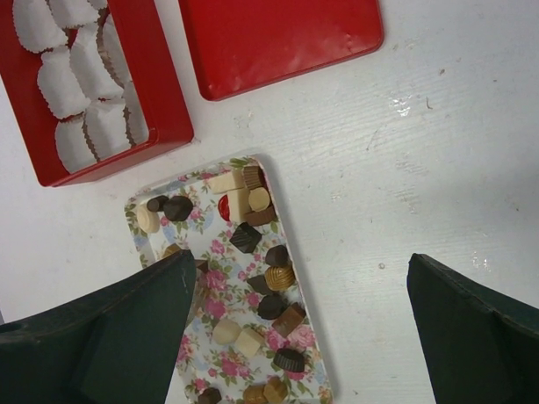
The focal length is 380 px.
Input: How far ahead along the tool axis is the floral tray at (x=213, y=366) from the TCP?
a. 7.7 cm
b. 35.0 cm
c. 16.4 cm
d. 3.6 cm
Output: a. 7.7 cm
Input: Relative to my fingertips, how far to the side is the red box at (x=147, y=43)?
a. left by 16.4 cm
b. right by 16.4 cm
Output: a. left by 16.4 cm
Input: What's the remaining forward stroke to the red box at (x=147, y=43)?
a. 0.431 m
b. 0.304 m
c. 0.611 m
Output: b. 0.304 m
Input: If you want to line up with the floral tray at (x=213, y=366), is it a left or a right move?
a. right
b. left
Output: b. left
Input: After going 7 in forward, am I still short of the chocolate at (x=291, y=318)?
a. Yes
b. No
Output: b. No
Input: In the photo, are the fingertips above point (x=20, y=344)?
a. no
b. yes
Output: b. yes
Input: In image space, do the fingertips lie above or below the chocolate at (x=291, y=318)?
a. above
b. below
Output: a. above
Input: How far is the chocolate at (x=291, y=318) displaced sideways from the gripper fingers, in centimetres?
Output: left by 1.5 cm
